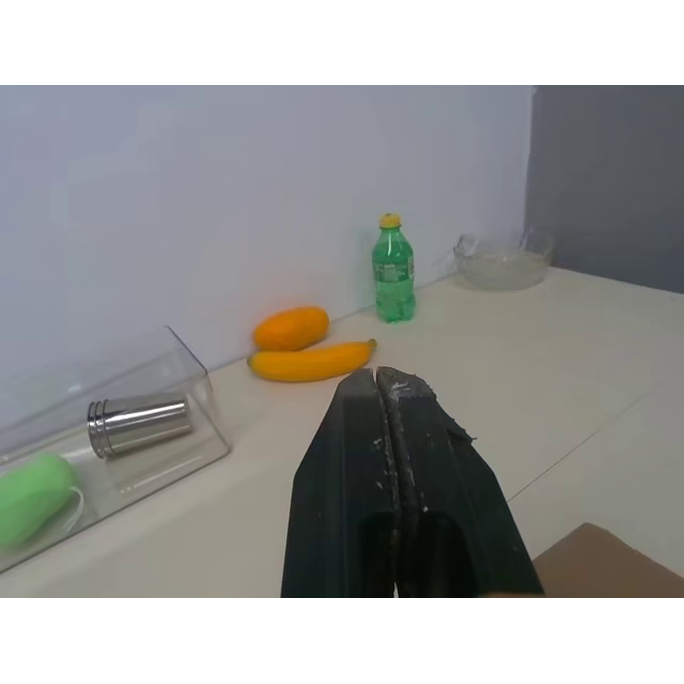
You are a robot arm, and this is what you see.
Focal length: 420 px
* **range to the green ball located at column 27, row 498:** 37.2 centimetres
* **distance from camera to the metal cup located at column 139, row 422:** 45.1 centimetres
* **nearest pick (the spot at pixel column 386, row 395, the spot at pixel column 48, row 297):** The spot at pixel column 386, row 395
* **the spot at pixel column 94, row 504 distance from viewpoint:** 40.0 centimetres
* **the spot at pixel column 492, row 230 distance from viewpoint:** 80.4 centimetres
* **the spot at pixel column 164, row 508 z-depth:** 39.1 centimetres
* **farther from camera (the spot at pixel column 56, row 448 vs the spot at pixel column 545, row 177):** The spot at pixel column 545, row 177
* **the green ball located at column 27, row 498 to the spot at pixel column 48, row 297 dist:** 21.6 centimetres
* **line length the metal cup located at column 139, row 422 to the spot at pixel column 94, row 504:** 8.8 centimetres
